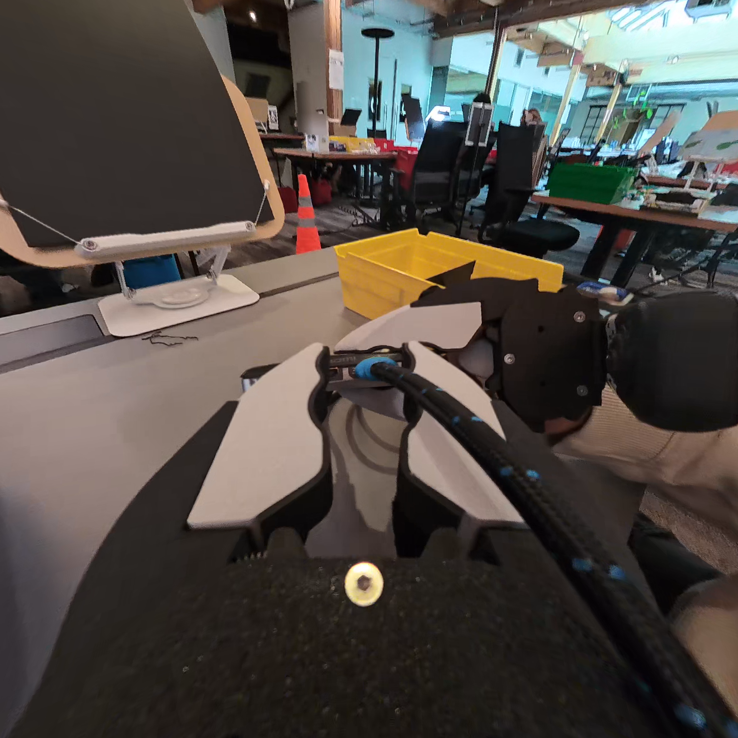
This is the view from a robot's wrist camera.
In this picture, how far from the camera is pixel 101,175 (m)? Somewhere near 0.364 m.
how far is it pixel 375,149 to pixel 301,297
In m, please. Just about 2.947 m.
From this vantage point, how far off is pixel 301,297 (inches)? Its depth is about 22.7 in.
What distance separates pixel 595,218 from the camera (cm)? I'd say 141.3 cm.
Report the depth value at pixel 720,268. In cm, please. I'd say 298.7 cm.
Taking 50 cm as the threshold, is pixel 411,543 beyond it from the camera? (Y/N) N
